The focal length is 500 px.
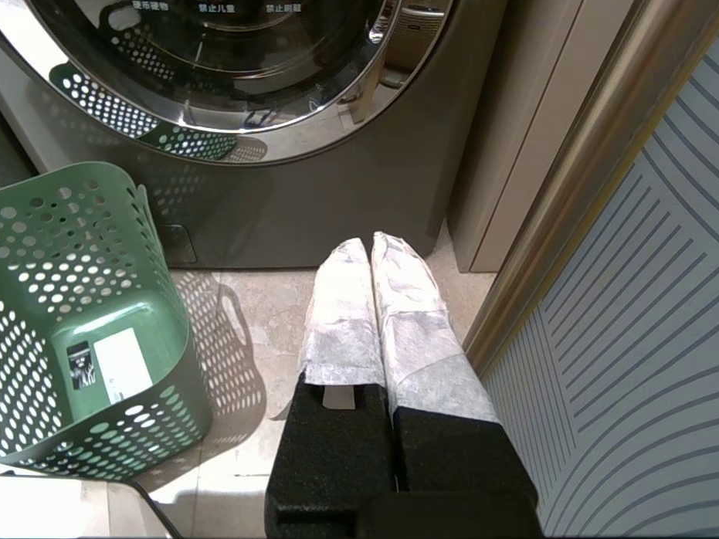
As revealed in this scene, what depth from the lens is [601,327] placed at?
1.157ft

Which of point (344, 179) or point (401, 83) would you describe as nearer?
point (401, 83)

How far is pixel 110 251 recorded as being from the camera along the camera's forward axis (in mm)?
810

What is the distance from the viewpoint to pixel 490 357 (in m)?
0.536

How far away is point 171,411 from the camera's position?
59.8 centimetres

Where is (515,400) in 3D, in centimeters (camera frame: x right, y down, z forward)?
(15.4, 13.1, 50.5)

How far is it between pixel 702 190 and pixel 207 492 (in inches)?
28.47

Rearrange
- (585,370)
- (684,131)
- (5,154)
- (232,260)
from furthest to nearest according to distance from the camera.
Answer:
(232,260) → (5,154) → (585,370) → (684,131)

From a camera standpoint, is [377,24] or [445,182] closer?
[377,24]

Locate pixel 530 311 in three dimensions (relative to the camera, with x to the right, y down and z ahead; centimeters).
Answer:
(15.2, 3.8, 45.7)

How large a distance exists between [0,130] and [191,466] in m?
0.588

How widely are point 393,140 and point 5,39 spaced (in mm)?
495

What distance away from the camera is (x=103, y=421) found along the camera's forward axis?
0.518m

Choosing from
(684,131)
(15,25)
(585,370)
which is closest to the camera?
(684,131)

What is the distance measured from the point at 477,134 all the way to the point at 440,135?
10.0cm

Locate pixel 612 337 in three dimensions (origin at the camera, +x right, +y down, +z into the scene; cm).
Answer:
(16.7, 4.6, 34.0)

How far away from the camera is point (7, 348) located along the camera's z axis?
2.239 ft

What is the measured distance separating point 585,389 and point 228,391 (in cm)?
59.8

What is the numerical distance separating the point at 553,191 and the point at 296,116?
15.48 inches

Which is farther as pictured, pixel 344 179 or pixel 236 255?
pixel 236 255

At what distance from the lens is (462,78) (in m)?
0.649

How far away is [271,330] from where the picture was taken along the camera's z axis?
0.884 m

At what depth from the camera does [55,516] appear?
46.5 centimetres
